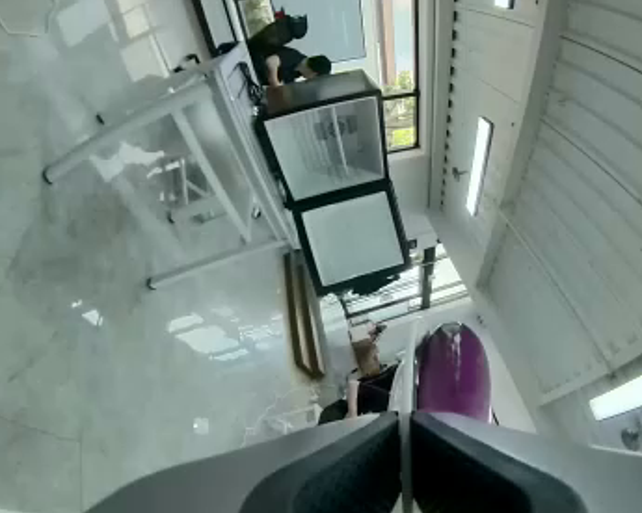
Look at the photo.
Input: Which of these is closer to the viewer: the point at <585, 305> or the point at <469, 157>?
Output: the point at <585, 305>
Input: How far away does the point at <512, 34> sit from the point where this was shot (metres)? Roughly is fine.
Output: 1.6 m
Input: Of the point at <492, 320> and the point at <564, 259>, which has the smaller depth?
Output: the point at <564, 259>
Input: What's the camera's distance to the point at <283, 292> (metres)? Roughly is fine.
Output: 3.4 m
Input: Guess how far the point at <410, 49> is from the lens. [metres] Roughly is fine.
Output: 2.9 m
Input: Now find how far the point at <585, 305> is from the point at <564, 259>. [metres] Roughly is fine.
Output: 0.4 m
